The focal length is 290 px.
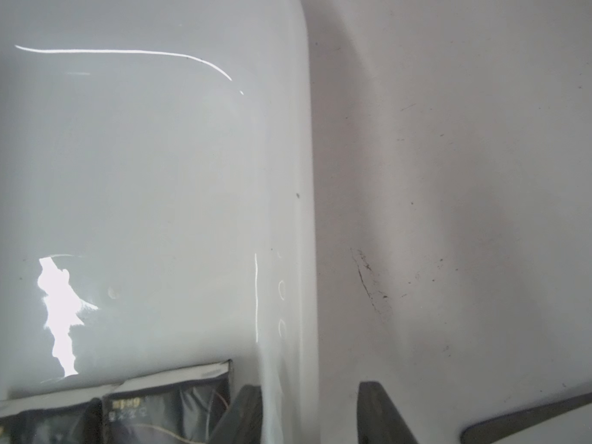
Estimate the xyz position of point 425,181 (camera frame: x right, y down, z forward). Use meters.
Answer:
(0.076, -0.022, 0.175)

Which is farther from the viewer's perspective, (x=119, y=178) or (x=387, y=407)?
(x=119, y=178)

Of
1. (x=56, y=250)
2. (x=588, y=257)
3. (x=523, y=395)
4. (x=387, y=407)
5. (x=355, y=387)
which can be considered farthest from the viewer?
(x=588, y=257)

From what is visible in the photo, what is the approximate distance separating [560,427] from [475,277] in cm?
9.6

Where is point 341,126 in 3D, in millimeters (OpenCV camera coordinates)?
(26, -50, 166)

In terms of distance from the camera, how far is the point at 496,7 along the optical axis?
0.658 feet

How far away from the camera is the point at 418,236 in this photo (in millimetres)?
169

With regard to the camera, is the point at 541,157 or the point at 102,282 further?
the point at 541,157

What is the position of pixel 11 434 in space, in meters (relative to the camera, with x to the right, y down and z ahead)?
(-0.102, 0.071, 0.098)

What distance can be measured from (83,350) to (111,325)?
0.014 metres

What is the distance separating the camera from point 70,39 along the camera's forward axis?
0.125 m

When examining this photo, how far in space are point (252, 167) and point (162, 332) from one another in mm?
83

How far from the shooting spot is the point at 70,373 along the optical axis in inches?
4.60

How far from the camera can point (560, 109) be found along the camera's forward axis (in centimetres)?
20.2

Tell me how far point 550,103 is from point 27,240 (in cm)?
30.7

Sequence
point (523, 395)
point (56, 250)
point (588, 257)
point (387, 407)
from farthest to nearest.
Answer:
point (588, 257) > point (523, 395) > point (56, 250) > point (387, 407)

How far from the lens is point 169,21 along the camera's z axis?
0.129m

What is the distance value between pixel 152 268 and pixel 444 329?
15.7 centimetres

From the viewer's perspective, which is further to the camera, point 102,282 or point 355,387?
point 355,387

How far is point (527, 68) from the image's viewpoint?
0.658ft

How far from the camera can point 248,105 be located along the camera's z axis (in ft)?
0.468

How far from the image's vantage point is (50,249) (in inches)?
4.70

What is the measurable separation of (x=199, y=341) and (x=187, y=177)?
0.072 meters
